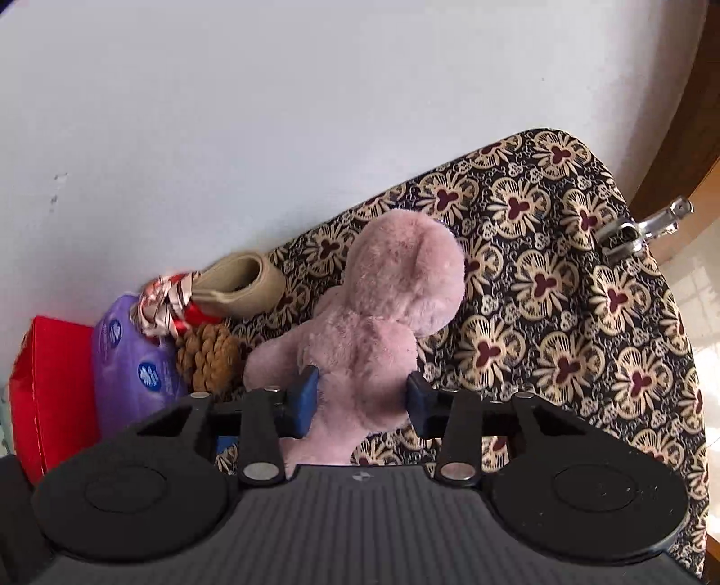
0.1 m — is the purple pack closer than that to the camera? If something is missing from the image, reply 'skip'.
no
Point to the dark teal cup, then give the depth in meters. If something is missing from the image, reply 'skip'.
skip
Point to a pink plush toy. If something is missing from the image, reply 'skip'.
(374, 338)
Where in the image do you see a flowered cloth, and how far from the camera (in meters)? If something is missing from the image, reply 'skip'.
(558, 288), 0.163 m
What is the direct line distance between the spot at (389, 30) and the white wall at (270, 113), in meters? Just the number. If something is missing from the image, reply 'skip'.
0.069
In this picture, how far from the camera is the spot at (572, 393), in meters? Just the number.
0.147
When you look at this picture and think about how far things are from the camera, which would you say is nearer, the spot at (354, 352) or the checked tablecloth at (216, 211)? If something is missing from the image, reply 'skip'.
skip
